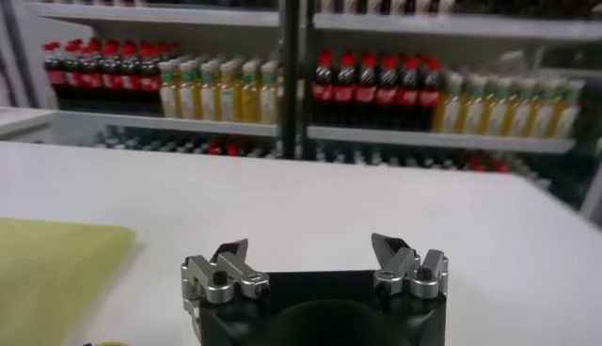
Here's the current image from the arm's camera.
Operator: Camera-wise, the surface at (115, 303) or the surface at (76, 139), which is closer? Return JSON.
Robot: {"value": "surface at (115, 303)"}
Operator: What's the camera depth reading for the surface at (472, 254) in m? Round it. Return JSON.
Robot: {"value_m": 0.37}
Operator: Which one is less deep in the scene, the surface at (120, 171) or the surface at (520, 237)? Return JSON.
Robot: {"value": "surface at (520, 237)"}
Operator: What is the distance between the camera and the surface at (362, 117) in m? Round it. Return JSON.
Robot: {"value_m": 1.09}
Operator: Can you estimate how far the surface at (76, 139) is from the surface at (362, 117) in m? Round it. Return JSON.
Robot: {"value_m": 1.24}
